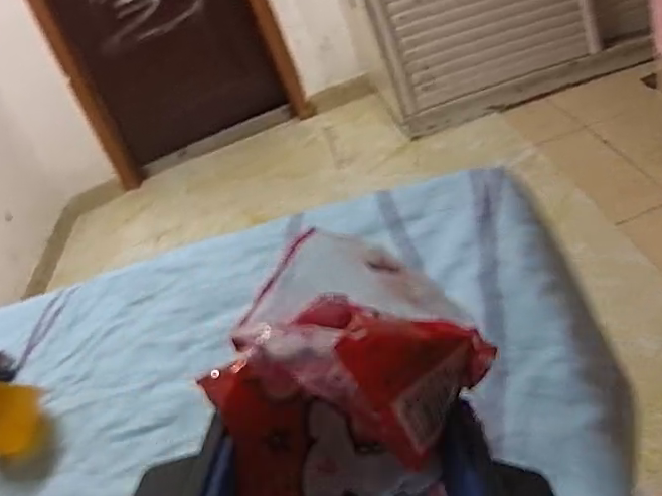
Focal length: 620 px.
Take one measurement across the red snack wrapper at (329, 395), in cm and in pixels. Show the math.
Physical span ≈ 4.4 cm
Opposite edges: (234, 331), (436, 468)
Span in pixels = √((436 − 234)² + (468 − 331)²) = 244 px
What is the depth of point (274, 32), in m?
2.350
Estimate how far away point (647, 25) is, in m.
1.966
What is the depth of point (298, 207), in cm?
196.1
